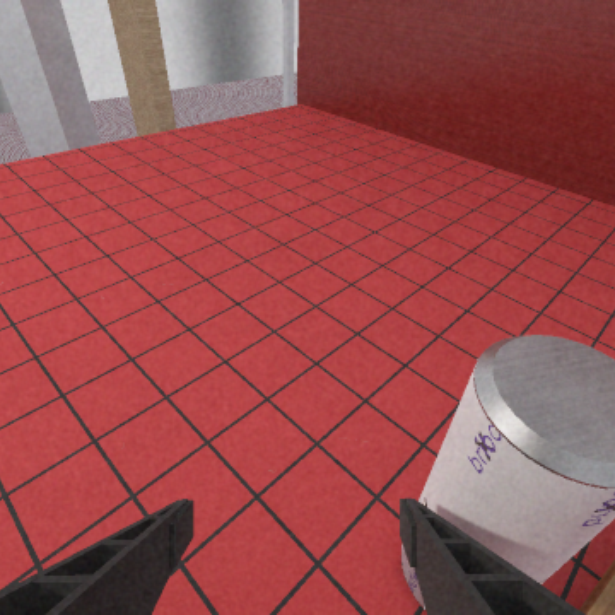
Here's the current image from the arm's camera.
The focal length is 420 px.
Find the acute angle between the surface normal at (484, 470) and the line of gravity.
90 deg

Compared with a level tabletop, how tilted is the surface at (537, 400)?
0 deg

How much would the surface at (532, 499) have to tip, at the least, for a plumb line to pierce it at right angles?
90 deg

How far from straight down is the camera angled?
50 deg

